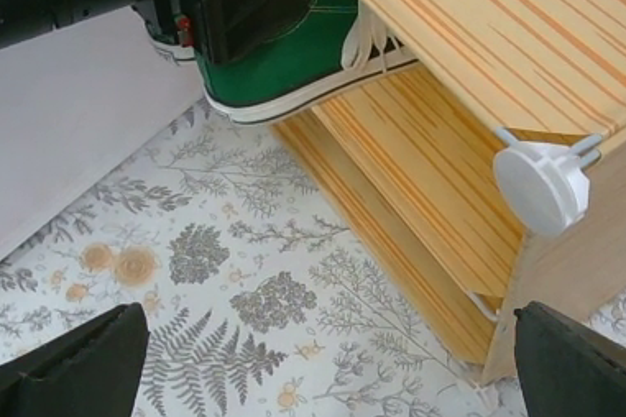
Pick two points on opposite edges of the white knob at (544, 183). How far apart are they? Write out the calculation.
Real size ≈ 3.2 cm
Endpoints: (496, 179), (589, 187)
Apparent size = sqrt((589 - 496)^2 + (187 - 179)^2) = 93 px
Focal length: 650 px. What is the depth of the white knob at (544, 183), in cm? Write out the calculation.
Depth = focal length * real size / apparent size = 650 * 3.2 / 93 = 22.4 cm
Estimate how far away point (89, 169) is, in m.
0.605
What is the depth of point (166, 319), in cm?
56.7
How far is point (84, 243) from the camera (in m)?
0.612
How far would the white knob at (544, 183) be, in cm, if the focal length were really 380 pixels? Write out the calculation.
Depth = focal length * real size / apparent size = 380 * 3.2 / 93 = 13.1 cm
